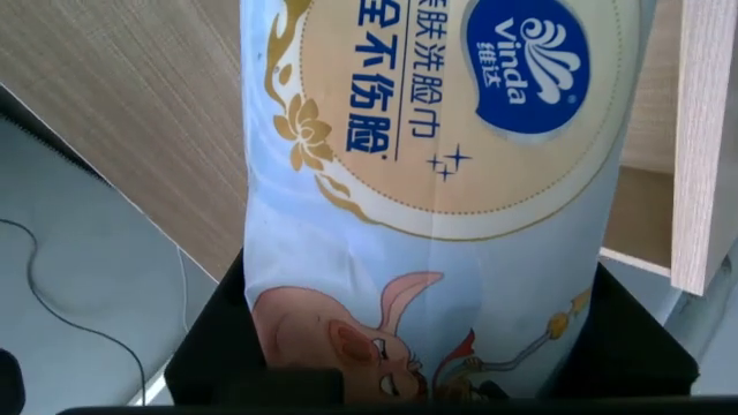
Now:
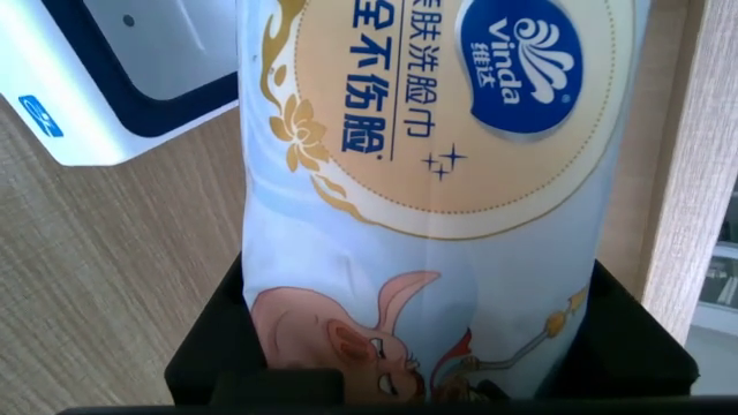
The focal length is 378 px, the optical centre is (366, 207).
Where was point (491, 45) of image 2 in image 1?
moved
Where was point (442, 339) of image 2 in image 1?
moved
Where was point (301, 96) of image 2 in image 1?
moved
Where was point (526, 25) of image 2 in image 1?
moved
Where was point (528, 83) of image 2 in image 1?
moved
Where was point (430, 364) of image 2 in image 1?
moved
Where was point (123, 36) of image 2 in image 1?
out of view
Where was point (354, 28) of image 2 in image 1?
moved
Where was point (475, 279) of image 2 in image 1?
moved
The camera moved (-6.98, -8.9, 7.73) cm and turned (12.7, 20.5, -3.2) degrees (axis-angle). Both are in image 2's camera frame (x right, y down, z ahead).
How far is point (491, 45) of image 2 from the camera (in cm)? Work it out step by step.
Same point in image 1: it moved, so can't triangulate
Depth by eye ≈ 6.2 cm
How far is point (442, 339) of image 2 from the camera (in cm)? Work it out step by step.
Same point in image 1: it moved, so can't triangulate
Depth by eye ≈ 7.0 cm
